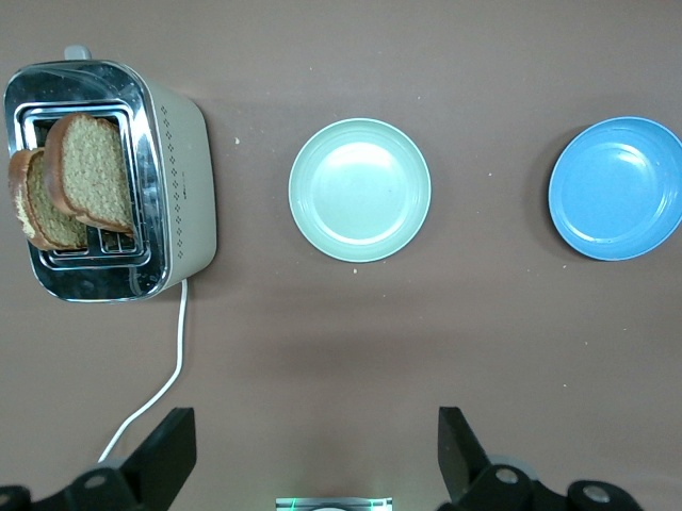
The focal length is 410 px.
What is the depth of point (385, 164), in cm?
58.4
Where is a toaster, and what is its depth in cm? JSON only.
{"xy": [162, 127], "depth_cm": 43.5}
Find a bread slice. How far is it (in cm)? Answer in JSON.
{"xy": [48, 228], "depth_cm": 40.7}
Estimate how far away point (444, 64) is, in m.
0.57
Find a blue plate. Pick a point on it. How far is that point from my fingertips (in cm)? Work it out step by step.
Where the fingertips would meet: pixel (318, 415), depth ≈ 16.4 cm
Blue plate: pixel (616, 176), depth ≈ 57.9 cm
Forward = object depth - fingertip depth = 57.9 - 16.4 = 41.5 cm
Right of the fingertips ≈ 39.5 cm
Down from the fingertips ≈ -18.1 cm
Total distance = √(forward² + right² + down²) = √(41.5² + 39.5² + (-18.1)²) = 60.1 cm
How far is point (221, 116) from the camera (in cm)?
58.4
